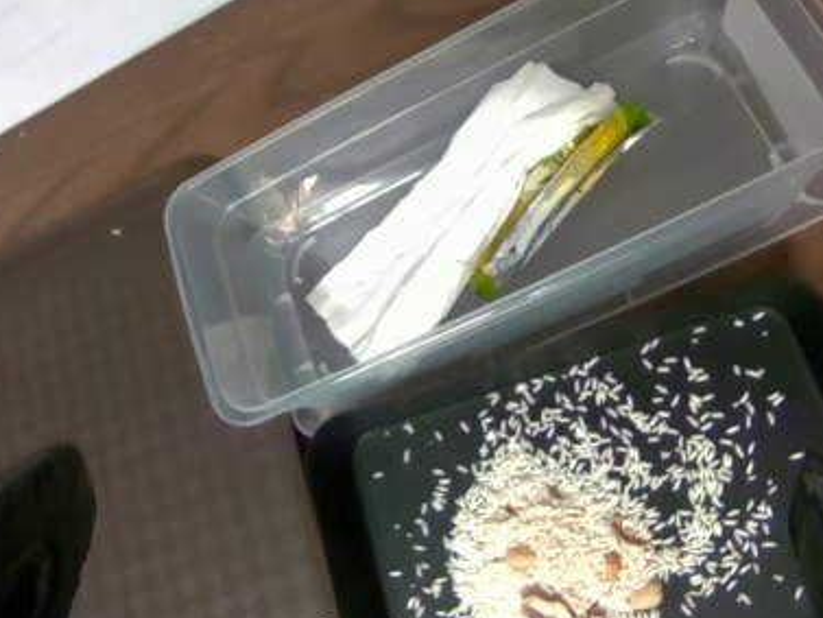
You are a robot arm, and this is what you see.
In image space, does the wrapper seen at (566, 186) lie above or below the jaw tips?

above

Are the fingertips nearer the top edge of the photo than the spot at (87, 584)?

yes

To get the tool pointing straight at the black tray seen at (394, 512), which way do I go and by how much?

2.3 cm to the left, 22.6 cm down

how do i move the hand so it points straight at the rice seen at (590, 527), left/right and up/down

8.0 cm to the right, 20.9 cm down

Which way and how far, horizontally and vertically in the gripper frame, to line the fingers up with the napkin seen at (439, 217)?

0.2 cm to the right, 8.2 cm down

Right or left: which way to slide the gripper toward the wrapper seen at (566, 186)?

right

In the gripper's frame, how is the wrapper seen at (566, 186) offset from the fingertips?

7.0 cm to the right, 5.8 cm down, 29.2 cm forward

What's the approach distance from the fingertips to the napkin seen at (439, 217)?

30.6 cm

